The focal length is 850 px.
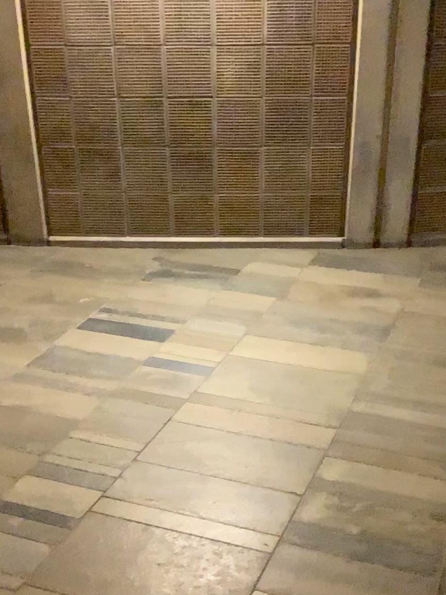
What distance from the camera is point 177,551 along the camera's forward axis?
240 centimetres

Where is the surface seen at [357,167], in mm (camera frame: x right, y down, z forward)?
(725, -695, 4648)

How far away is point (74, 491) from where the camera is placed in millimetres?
2675

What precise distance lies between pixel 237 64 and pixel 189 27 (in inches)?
11.8

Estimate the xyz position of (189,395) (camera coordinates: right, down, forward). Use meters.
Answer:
(-0.13, 0.38, 3.25)

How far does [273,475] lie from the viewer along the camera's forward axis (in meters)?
2.74

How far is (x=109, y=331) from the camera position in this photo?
3.82m

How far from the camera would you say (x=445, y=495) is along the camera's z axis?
263cm

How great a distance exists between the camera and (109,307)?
407cm

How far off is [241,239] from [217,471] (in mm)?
2252

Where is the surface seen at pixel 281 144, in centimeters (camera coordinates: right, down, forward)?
(32, -82, 466)

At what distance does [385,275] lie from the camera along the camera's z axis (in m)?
4.42

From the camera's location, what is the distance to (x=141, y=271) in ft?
14.8

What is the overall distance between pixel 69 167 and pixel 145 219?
502mm

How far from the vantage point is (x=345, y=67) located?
4473 mm

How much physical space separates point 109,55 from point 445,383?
8.08 feet
